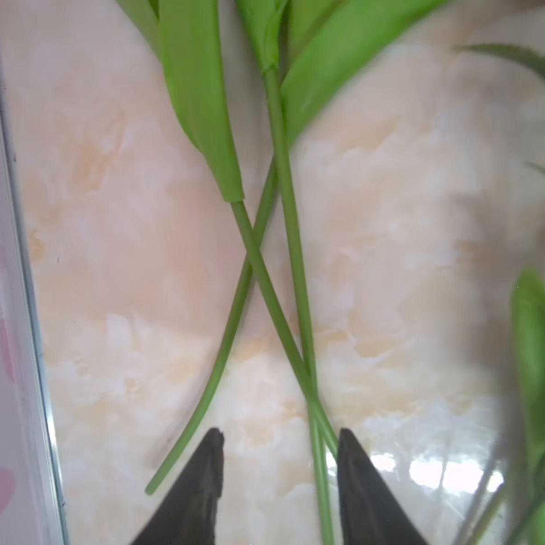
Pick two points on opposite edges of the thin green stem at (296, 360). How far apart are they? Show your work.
Real size ≈ 9.9 cm
Opposite edges: (233, 202), (333, 453)
Size in the image = √((333 − 233)² + (453 − 202)²) = 270 px
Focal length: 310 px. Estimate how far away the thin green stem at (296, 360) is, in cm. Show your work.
Distance = focal length × real size ÷ size in the image = 310 × 9.9 ÷ 270 = 11.4 cm
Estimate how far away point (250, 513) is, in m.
0.138
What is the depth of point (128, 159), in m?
0.127
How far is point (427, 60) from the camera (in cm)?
9.6
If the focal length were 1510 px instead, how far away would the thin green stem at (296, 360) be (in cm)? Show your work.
Distance = focal length × real size ÷ size in the image = 1510 × 9.9 ÷ 270 = 55.4 cm
